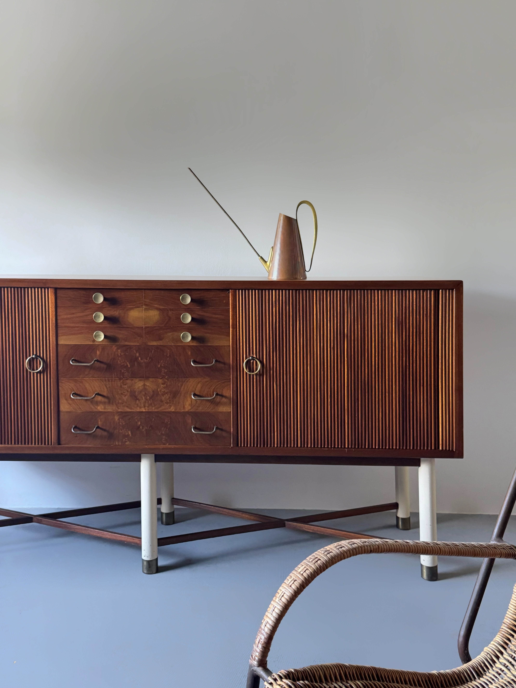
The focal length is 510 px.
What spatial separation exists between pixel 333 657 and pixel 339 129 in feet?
6.29

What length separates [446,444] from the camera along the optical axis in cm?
162

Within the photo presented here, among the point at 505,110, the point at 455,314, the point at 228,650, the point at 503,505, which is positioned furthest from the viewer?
the point at 505,110

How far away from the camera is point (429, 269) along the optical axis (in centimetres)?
219

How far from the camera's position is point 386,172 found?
218 cm

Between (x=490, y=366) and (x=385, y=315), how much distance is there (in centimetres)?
84

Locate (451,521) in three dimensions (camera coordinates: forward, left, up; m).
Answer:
(2.11, -0.79, -0.73)

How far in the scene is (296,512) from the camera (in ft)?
7.39

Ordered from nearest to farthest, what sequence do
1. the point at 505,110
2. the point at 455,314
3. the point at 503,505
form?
the point at 503,505
the point at 455,314
the point at 505,110

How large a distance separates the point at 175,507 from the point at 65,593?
29.4 inches

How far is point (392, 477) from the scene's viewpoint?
2.26 m

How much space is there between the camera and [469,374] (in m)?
2.20

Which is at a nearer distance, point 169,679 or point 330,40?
point 169,679

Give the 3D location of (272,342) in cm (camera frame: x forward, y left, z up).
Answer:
(166, -5, 0)

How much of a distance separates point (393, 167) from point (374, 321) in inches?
35.2

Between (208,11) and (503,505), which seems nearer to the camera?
(503,505)

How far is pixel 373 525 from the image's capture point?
2.07m

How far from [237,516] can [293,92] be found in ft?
5.78

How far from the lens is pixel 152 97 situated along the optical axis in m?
2.21

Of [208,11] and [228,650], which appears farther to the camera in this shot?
[208,11]

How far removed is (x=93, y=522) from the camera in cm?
212

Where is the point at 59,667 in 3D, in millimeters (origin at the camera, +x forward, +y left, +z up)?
(1251, 482, -789)

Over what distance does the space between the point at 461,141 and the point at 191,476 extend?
6.06 ft
